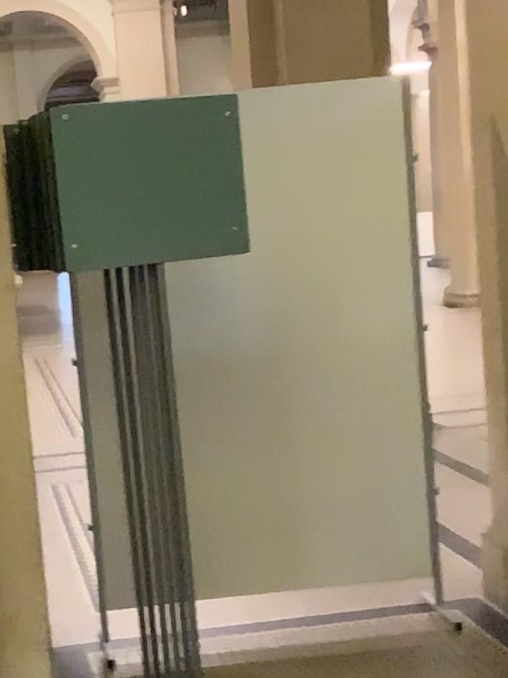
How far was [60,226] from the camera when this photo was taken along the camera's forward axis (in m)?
3.31

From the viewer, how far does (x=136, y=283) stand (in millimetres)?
3469

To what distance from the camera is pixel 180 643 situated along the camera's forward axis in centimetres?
373

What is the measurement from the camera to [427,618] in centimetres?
487

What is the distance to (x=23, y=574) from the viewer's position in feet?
10.3

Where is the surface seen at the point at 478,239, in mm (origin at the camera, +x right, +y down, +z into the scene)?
(790, -352, 4899)

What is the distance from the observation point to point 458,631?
4.76m

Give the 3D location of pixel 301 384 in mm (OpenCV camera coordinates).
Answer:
(165, 164, 4822)

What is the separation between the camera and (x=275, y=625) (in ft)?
15.7

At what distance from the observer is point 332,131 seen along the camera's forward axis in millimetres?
4778

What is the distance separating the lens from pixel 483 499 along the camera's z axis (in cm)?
489

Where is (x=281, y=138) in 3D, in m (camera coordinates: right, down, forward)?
(0.09, -0.71, 4.80)
